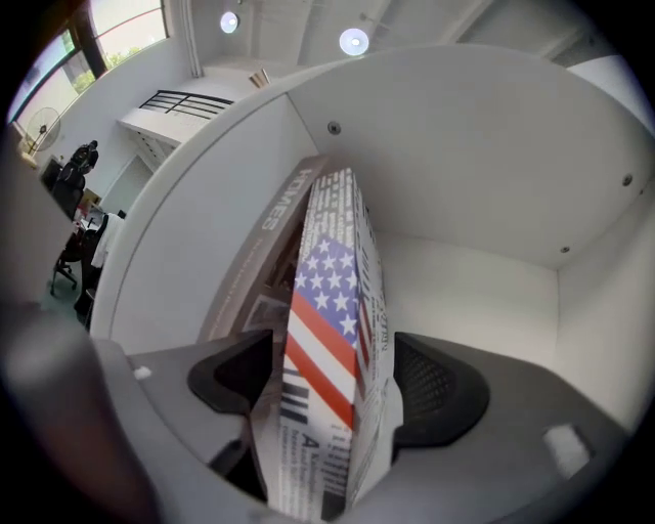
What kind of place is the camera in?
It is looking into a white shelf compartment inside a bright room with white walls and large windows.

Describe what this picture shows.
A gripper with black pads is around a book with a stars-and-stripes design in a white compartment, next to a brownish book, with a room and windows behind.

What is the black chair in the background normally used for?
It is normally used for sitting on, such as at a desk.

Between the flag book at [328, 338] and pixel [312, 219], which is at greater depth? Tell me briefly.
Pixel [312, 219], by depth.

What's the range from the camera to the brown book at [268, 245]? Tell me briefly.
112 mm or so.

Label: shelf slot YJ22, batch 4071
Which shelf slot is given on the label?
The label gives shelf slot YJ22.

